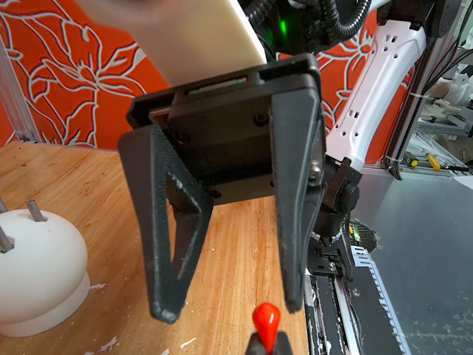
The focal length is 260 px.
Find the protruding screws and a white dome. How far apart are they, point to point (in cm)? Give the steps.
Protruding screws: pixel (1, 237), depth ~ 24.8 cm
White dome: pixel (14, 269), depth ~ 25.9 cm
Offset in the image plane ~ 3.1 cm
Depth offset = 25.9 - 24.8 = 1.1 cm
Total distance = sqrt(offset in the image plane**2 + depth offset**2) = sqrt(3.1**2 + 1.1**2) = 3.3 cm
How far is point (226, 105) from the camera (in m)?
0.120
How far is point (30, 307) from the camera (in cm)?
27.6
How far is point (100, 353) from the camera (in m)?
0.289
